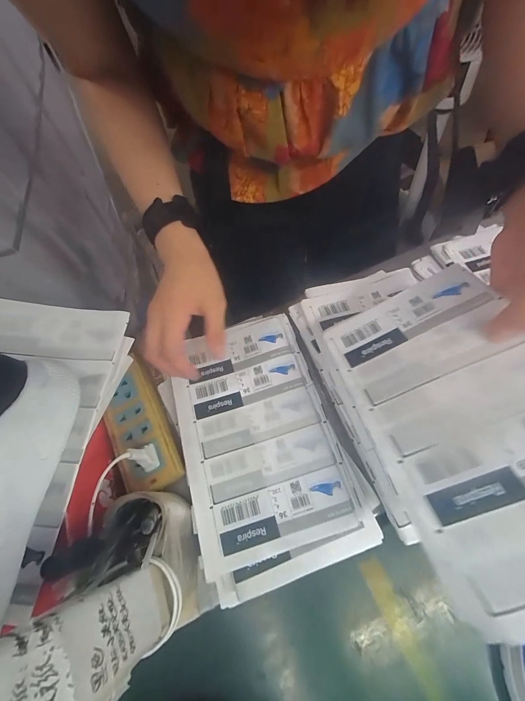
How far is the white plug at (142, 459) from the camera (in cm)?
28.6
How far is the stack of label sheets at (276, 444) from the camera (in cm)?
32.1
